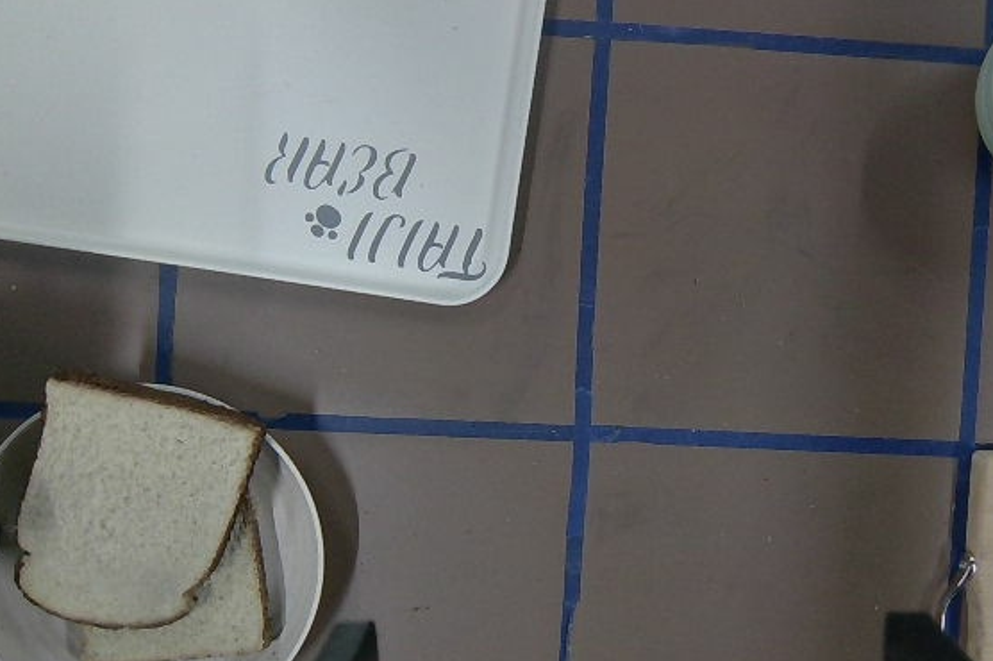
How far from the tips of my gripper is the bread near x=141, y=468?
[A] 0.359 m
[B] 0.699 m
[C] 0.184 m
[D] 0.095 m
[A] 0.359 m
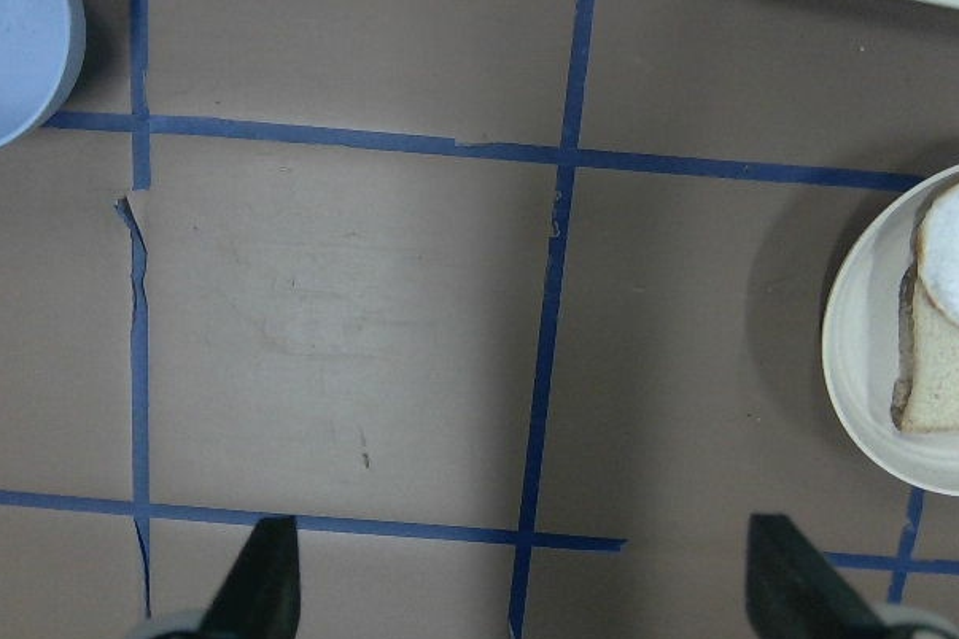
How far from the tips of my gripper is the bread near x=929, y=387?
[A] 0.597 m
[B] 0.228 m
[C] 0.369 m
[C] 0.369 m
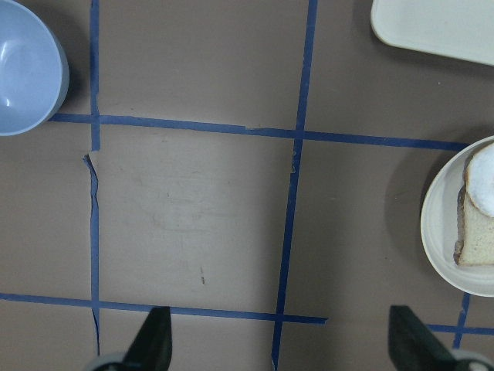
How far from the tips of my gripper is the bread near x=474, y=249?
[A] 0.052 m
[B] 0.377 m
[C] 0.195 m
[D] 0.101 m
[B] 0.377 m
